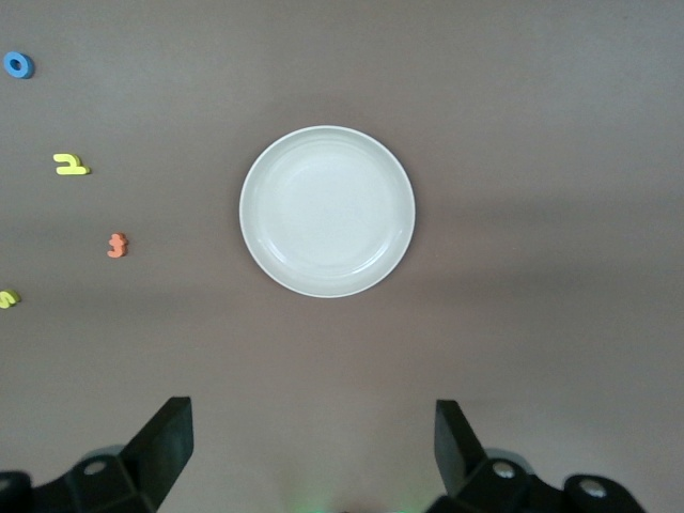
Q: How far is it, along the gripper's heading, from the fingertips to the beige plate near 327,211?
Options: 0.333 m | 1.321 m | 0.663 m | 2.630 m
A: 0.333 m
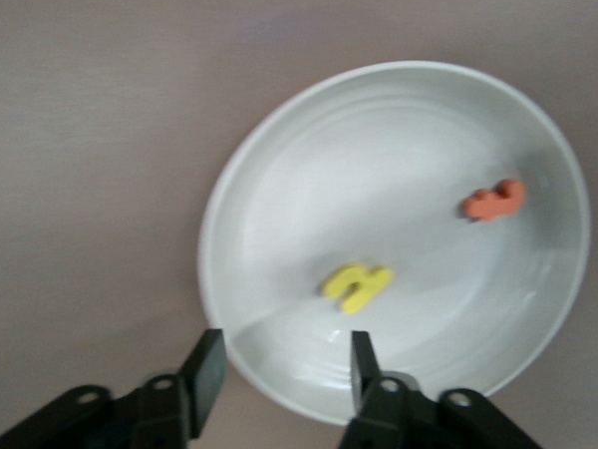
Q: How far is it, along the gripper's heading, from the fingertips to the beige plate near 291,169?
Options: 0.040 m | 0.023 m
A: 0.040 m
